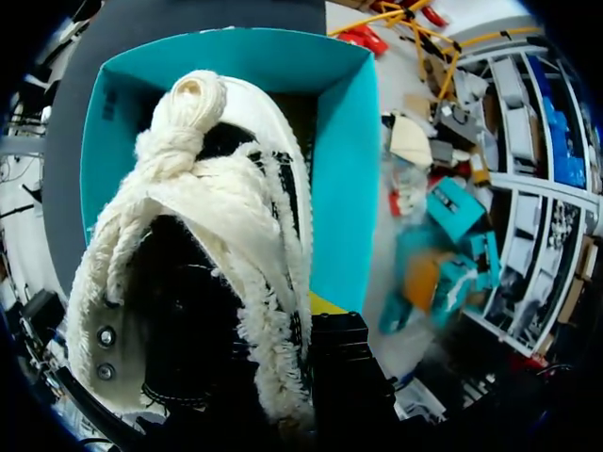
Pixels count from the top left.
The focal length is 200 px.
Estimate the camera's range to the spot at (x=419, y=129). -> Roughly 969 mm from the viewpoint.
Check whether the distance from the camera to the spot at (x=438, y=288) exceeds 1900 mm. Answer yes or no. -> no
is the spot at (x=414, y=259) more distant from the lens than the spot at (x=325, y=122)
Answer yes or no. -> yes
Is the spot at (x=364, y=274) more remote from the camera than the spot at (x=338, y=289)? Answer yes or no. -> no
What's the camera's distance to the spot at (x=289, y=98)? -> Depth: 261 mm.
